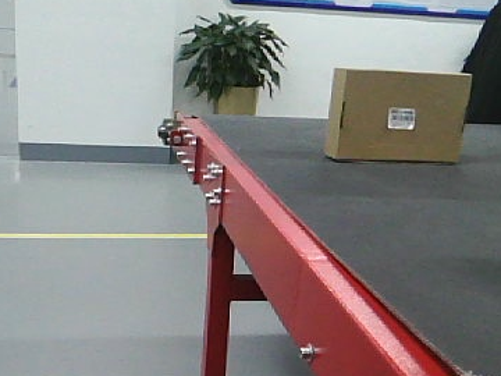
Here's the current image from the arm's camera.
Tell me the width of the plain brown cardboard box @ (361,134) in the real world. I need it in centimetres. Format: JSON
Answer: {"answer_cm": 13.5}
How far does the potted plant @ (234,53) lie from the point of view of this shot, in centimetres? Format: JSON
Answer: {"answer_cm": 418.8}
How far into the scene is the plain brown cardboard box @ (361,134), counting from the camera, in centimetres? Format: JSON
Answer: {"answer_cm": 107.2}
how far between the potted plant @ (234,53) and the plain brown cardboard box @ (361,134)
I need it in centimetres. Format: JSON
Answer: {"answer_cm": 327.4}
